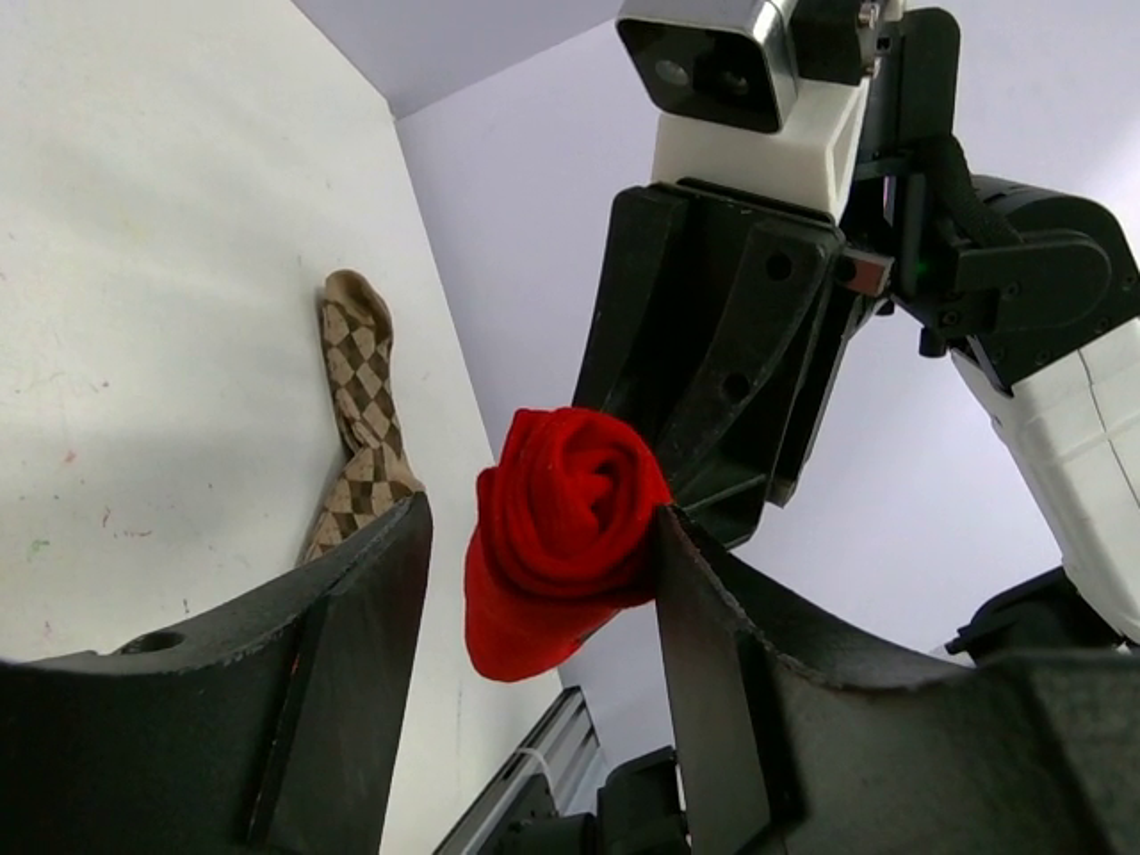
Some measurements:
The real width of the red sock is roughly 34 millimetres.
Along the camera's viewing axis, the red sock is 135 millimetres out.
